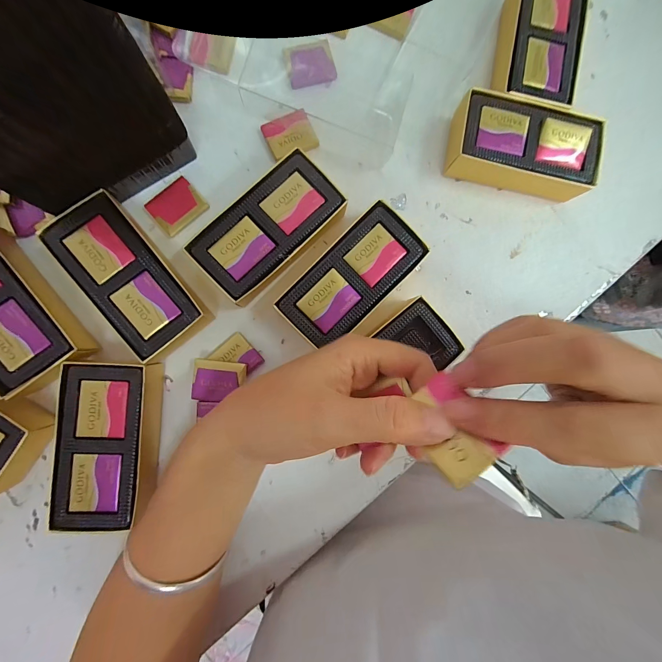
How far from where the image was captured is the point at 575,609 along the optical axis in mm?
151

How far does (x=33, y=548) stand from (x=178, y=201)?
29.1 cm

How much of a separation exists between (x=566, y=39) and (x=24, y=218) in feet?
1.47

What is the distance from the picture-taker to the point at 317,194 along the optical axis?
22.6 centimetres

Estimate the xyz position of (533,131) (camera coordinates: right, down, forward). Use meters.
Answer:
(0.160, -0.158, 0.240)

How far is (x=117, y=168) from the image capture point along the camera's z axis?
0.672ft

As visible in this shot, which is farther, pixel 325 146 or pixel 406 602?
pixel 325 146

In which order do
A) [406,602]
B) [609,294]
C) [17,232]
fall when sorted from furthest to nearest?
[609,294], [17,232], [406,602]

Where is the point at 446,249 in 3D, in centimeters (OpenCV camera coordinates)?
(10.1, -7.1, 26.3)

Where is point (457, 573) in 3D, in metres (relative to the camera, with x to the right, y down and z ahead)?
(0.078, 0.150, 0.187)

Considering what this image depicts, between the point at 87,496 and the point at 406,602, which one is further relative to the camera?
the point at 87,496

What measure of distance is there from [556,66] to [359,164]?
172 millimetres

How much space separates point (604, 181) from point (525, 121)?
11.0 cm

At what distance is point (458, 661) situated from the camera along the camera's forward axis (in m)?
0.15

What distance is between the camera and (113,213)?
8.38 inches

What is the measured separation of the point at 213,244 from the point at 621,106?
39.0 cm

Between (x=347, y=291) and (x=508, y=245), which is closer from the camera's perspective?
(x=347, y=291)

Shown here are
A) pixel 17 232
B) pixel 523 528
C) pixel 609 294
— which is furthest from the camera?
pixel 609 294

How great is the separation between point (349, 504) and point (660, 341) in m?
1.45

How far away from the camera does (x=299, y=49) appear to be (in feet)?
0.82

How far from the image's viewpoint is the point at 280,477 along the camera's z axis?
0.821ft

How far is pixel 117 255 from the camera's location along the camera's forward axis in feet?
0.70

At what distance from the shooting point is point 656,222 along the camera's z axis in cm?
27.9
